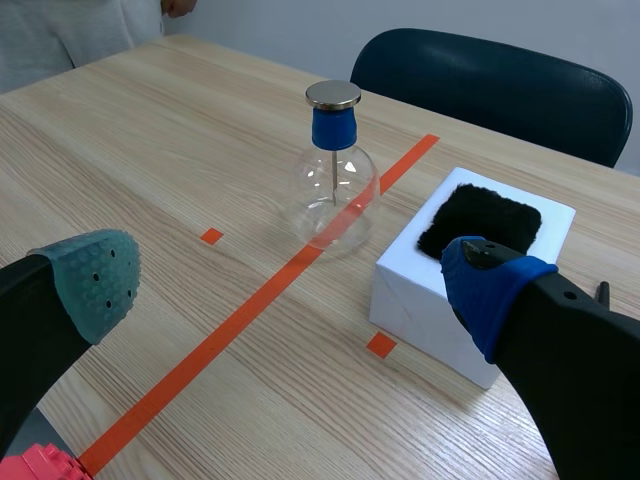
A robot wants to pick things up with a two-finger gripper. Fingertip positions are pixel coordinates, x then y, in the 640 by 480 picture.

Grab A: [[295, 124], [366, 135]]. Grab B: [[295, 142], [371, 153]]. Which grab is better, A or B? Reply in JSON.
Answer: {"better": "A", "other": "slips"}

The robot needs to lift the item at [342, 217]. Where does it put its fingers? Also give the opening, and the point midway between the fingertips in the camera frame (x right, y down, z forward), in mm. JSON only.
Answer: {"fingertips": [[288, 122], [376, 134]], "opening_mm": 81, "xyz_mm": [4, -96, 343]}

